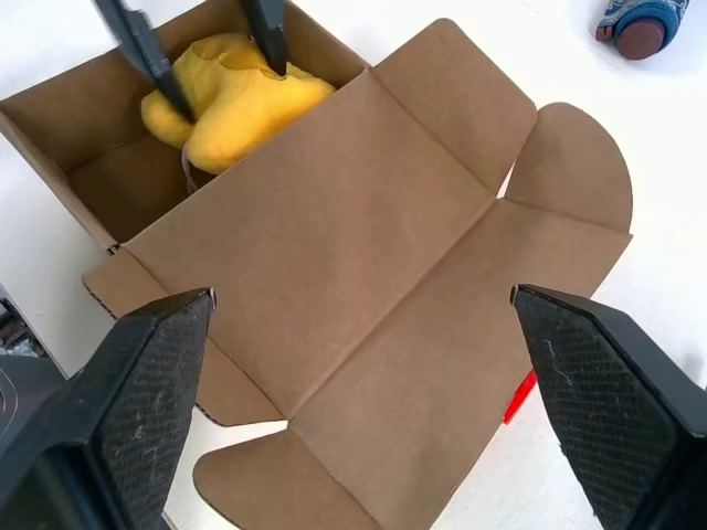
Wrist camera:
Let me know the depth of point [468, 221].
Somewhere near 0.242 meters.

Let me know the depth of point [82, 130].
Somewhere near 0.227 meters.

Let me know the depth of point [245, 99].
Somewhere near 0.206 meters.

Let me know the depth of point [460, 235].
Somewhere near 0.239 meters.

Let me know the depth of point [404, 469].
Somewhere near 0.182 meters.

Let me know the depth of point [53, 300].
Somewhere near 0.226 meters.

